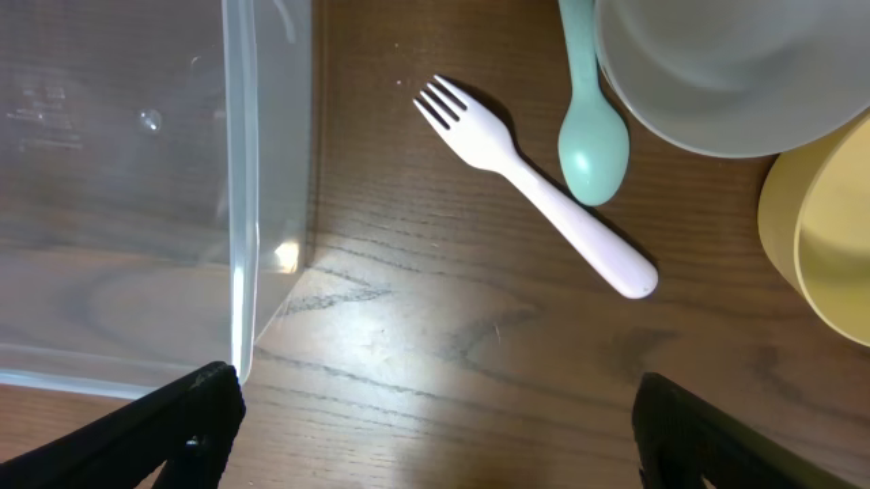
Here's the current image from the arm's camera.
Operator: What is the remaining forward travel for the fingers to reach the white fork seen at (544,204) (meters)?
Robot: 0.144
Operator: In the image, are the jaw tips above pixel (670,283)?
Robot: no
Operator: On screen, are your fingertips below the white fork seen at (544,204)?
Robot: yes
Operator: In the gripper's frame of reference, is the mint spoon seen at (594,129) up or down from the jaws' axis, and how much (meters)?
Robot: up by 0.033
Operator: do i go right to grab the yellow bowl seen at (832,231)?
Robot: yes
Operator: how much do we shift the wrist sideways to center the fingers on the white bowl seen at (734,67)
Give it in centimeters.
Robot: right by 14.2
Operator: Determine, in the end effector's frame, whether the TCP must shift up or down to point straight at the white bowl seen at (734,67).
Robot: up
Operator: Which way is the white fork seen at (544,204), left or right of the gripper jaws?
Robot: right
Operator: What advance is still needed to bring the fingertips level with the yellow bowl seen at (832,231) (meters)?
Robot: 0.132
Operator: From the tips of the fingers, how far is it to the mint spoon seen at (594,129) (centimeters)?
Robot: 16.6
